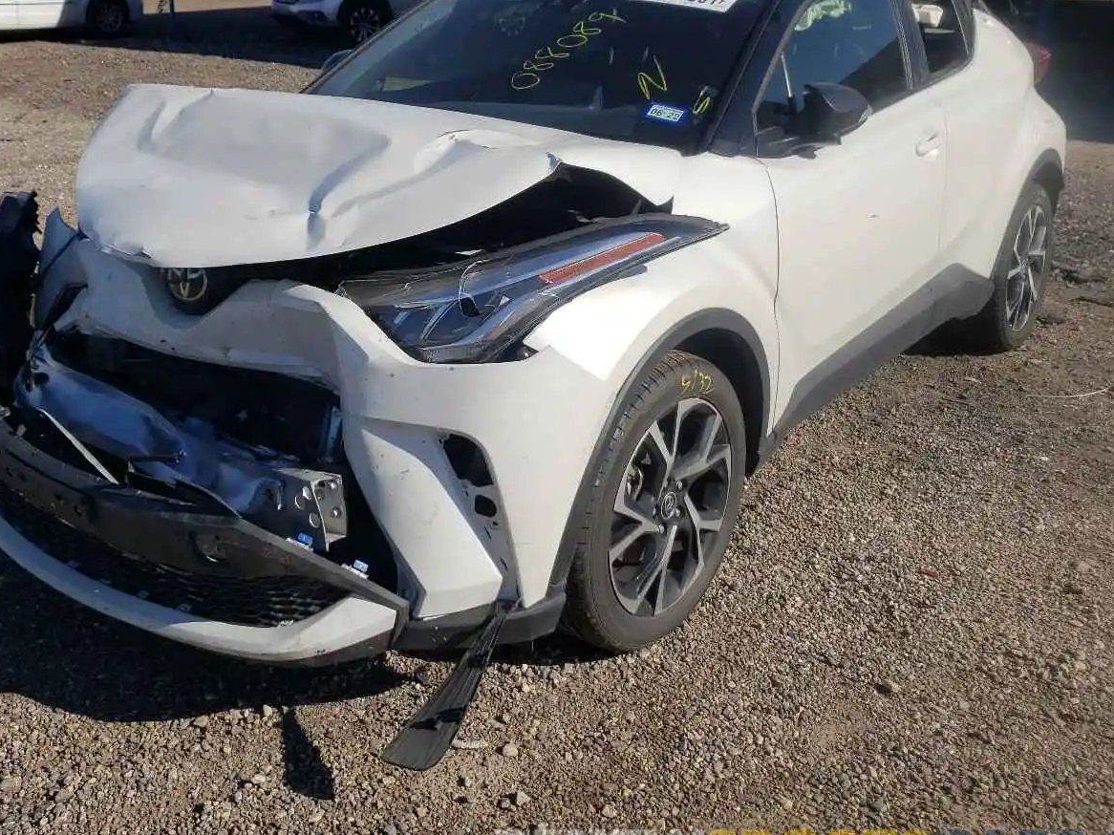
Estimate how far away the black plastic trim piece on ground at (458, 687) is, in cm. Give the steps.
Endpoints: (511, 605), (387, 763)
Real size ~ 41.6 cm
Size in the image = sqrt((511 - 387)**2 + (763 - 605)**2) = 201 px
Focal length ~ 1170 px
Distance from the camera = focal length * real size / size in the image = 1170 * 41.6 / 201 = 242.1 cm
